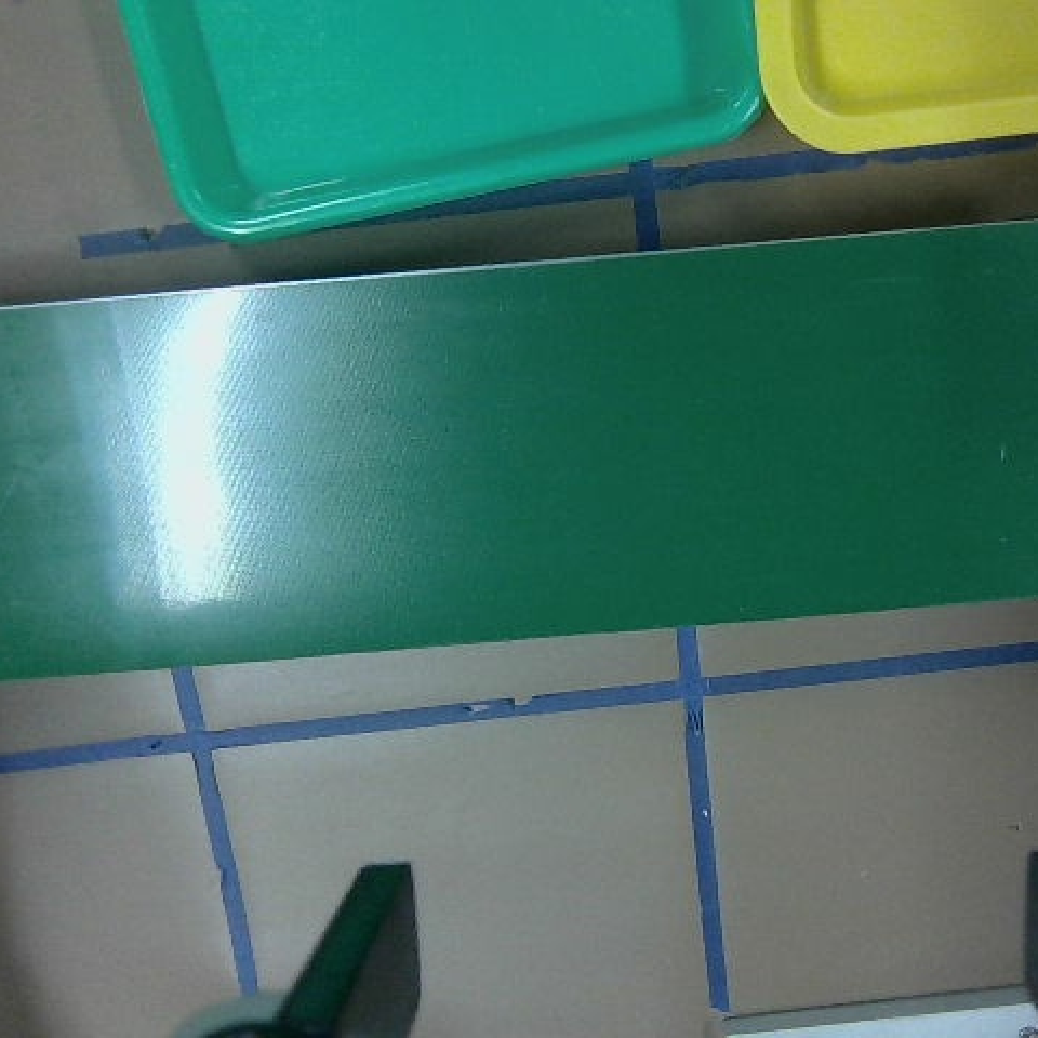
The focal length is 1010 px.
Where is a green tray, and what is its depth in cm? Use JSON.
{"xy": [301, 113], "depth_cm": 42.9}
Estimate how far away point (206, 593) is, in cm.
40.4
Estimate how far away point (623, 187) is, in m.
0.439
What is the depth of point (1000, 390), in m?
0.391
